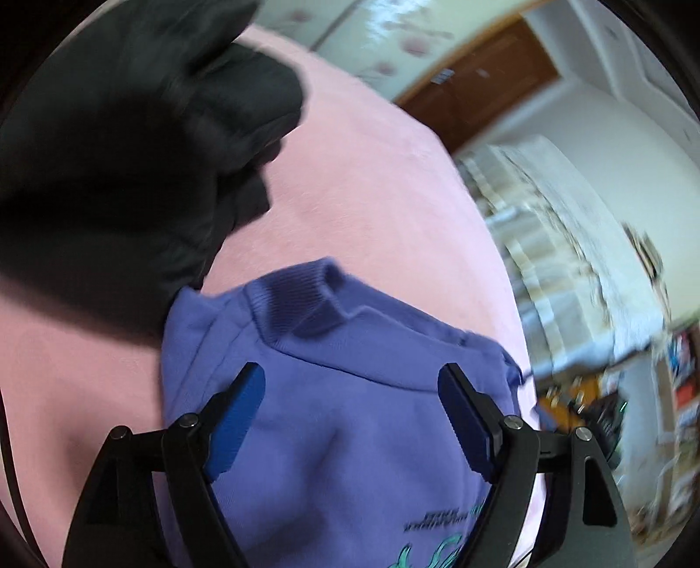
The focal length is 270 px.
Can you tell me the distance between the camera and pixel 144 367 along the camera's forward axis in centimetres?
13.3

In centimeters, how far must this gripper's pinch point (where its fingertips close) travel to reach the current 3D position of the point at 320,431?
7.7

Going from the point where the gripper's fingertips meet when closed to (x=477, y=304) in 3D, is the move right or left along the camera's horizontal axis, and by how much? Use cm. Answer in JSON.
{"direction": "right", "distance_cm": 25.3}

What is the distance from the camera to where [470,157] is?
163.9 cm

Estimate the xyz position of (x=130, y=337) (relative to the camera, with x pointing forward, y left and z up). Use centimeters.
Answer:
(13.4, 14.5, -2.9)

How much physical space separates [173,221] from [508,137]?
3.06 m

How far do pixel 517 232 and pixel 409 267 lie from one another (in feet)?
3.87

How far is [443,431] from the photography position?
213mm

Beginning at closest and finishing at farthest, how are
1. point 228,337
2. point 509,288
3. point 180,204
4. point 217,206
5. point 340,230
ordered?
point 180,204
point 228,337
point 217,206
point 340,230
point 509,288

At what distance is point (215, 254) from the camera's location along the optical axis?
20.2 centimetres

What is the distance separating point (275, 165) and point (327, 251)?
0.14 m

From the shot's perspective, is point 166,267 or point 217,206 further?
point 217,206

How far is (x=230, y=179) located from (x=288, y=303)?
0.409 feet

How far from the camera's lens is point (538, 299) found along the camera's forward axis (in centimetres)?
101.1

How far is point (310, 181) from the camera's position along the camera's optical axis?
342mm

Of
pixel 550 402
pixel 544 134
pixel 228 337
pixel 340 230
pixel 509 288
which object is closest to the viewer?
pixel 228 337

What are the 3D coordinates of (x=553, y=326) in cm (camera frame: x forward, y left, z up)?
(94.4, -92.3, -14.2)

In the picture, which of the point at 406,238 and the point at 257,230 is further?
the point at 406,238

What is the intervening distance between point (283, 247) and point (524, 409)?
1.848ft

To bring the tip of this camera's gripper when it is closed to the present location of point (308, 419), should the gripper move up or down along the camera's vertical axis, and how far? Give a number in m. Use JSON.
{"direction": "down", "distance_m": 0.052}

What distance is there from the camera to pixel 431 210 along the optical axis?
22.06 inches

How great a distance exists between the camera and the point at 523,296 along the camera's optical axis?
1084mm

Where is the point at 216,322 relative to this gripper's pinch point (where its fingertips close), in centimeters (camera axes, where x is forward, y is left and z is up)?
(2.7, 8.4, 1.7)

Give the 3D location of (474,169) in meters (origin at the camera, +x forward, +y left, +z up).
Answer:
(1.576, -0.879, 0.876)

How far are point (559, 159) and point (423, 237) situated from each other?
5.709 ft

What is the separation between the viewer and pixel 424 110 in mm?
2166
